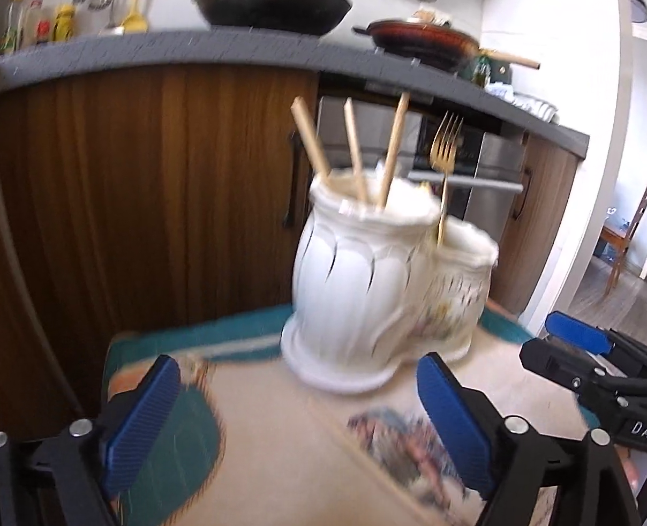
1. i need the depth for the spot at pixel (47, 390)
about 37.4 centimeters
2. which one is more distant the spot at pixel (493, 332) or the printed cloth at (299, 482)
the spot at pixel (493, 332)
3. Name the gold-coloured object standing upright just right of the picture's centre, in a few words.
a gold fork
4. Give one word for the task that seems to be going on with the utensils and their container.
Sorting
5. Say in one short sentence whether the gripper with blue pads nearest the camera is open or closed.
The gripper is open.
6. 8 centimeters: is the white double ceramic holder at (364, 285) farther than that from the camera? Answer yes or no.
yes
